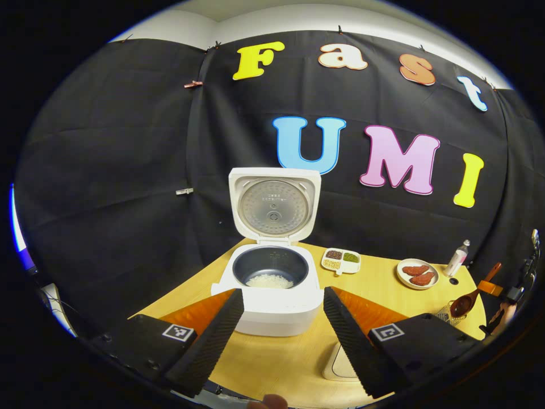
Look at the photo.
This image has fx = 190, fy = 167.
Check: the spot at pixel (246, 119) nearer than 20 in to camera? Reply YES or NO. Answer: NO
closest to cam between the spot at pixel (174, 237) and the spot at pixel (410, 243)? Answer: the spot at pixel (410, 243)
What is the depth value of the spot at pixel (295, 77)? Roughly is fine. Answer: 26 in
